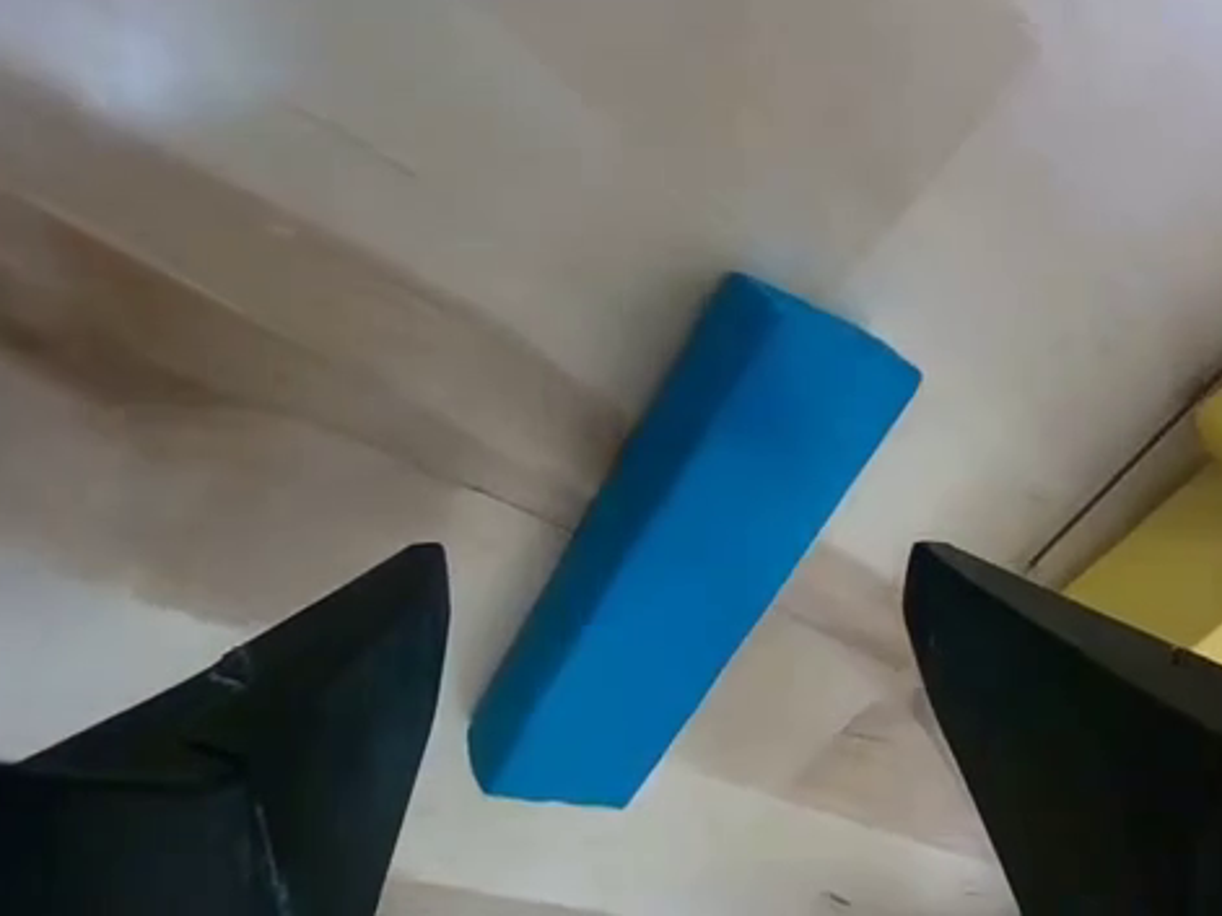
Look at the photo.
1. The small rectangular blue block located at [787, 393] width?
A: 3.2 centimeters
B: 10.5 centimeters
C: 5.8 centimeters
A
